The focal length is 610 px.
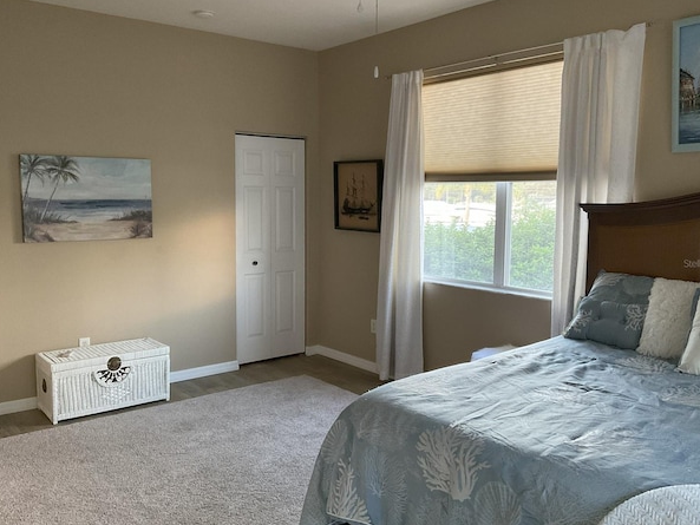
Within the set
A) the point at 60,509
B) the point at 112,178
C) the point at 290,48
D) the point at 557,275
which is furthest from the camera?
the point at 290,48

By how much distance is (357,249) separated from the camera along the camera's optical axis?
209 inches

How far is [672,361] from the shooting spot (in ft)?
9.07

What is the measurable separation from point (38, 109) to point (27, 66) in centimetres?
28

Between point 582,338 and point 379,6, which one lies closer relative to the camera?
point 582,338

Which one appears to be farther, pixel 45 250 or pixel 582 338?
pixel 45 250

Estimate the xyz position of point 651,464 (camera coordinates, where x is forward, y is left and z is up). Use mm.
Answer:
(1696, -831, -557)

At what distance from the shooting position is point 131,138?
457 cm

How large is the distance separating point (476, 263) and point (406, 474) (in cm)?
251

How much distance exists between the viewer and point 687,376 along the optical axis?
8.29 ft

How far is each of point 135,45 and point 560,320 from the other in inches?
140

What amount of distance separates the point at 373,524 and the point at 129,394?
2710 millimetres

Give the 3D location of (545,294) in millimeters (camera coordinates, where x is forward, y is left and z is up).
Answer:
(3930, -1253, -204)

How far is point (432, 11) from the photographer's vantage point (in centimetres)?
431

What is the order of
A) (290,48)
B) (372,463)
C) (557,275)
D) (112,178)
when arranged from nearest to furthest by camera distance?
(372,463) < (557,275) < (112,178) < (290,48)

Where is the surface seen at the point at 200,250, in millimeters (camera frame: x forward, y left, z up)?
(4997, 1218, 96)

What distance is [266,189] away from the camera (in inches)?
211

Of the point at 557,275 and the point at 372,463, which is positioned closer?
the point at 372,463

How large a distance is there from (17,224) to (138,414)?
1.52 metres

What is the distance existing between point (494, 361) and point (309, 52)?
3.75 meters

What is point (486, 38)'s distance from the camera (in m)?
4.10

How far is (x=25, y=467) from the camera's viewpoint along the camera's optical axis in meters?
3.34

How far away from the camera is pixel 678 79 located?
3157mm
